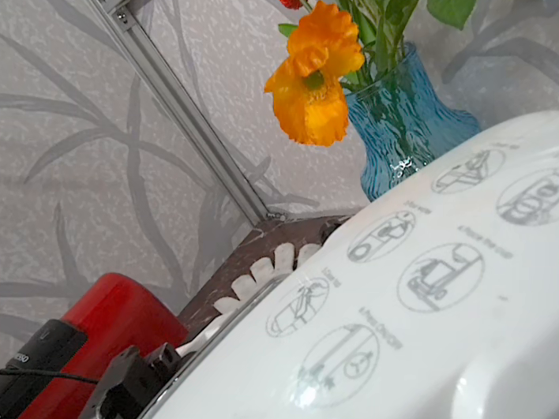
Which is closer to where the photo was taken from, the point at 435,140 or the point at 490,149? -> The point at 490,149.
